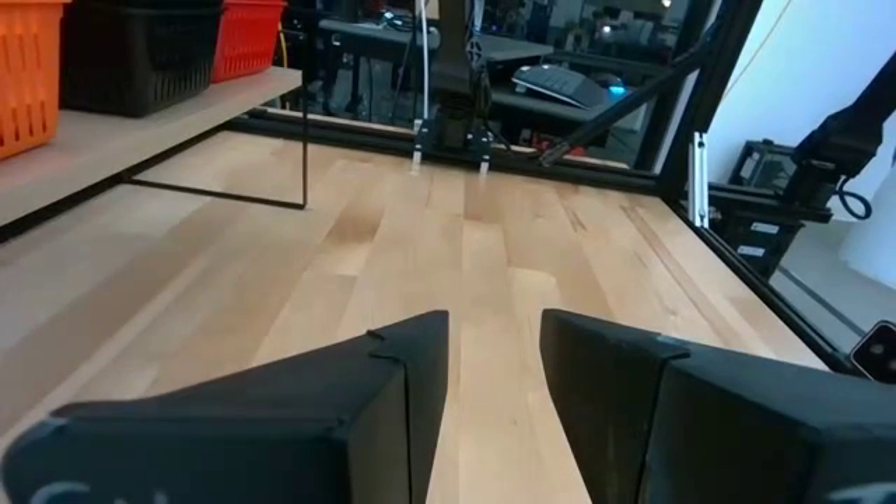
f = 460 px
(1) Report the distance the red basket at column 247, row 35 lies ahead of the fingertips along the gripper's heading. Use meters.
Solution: 0.321
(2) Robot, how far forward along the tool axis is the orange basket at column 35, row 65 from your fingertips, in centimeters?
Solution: 9.2
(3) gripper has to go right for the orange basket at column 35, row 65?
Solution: nope
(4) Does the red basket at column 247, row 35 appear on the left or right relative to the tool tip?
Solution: left
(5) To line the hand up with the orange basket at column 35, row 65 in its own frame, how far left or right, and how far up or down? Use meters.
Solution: left 0.172, then up 0.066
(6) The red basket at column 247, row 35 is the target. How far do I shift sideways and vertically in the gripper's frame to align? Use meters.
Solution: left 0.183, then up 0.102
